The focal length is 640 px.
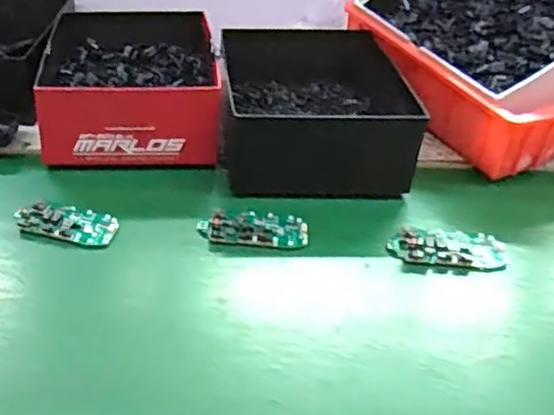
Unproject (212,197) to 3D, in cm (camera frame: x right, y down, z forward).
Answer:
(-6.7, -1.0, 65.5)

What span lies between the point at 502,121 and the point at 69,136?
1.413ft

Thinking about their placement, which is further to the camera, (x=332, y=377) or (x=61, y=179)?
(x=61, y=179)

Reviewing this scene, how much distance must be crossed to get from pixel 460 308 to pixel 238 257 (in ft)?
0.609

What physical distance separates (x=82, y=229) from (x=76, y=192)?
0.223 feet

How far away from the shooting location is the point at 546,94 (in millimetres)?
673

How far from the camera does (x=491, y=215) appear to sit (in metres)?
0.678

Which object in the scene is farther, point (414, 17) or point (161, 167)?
point (414, 17)

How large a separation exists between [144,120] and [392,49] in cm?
31.5

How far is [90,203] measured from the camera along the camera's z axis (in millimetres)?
618

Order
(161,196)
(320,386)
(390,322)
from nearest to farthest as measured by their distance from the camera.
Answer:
(320,386), (390,322), (161,196)

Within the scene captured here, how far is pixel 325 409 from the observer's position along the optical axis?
1.528ft

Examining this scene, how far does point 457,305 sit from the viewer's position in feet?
1.850

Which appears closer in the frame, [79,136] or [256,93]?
[79,136]

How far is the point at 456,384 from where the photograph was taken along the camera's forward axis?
50.1 centimetres

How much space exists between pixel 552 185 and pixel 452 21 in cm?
21.1

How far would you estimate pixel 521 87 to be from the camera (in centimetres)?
66.1

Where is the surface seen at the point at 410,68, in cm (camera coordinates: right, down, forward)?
(14.8, -15.9, 75.9)

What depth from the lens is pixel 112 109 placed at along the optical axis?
630mm

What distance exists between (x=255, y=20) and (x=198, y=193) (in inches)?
14.93

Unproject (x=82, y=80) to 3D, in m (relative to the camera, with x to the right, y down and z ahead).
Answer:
(-0.236, -0.155, 0.751)

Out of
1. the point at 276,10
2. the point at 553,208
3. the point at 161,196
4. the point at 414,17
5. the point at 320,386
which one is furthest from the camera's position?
the point at 276,10

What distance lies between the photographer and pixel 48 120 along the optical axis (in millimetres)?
624
